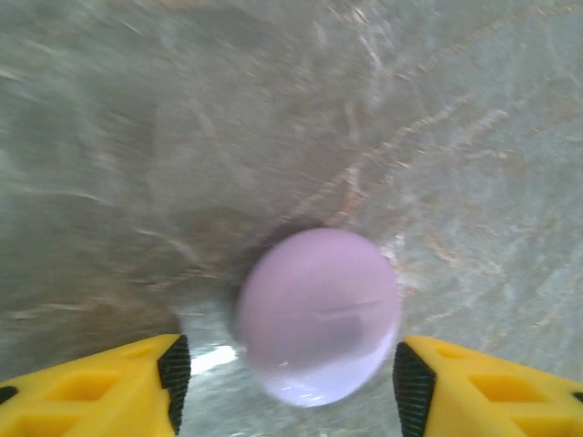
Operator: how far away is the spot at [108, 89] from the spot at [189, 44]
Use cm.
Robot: 2.1 cm.
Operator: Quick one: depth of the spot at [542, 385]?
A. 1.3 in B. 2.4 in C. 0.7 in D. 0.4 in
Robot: B
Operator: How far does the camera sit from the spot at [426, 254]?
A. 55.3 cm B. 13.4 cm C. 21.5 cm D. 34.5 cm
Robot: B
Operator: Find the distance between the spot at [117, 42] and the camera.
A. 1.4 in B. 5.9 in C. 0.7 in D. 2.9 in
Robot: D
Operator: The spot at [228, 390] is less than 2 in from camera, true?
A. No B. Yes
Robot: A
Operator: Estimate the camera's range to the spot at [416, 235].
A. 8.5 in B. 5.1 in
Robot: B
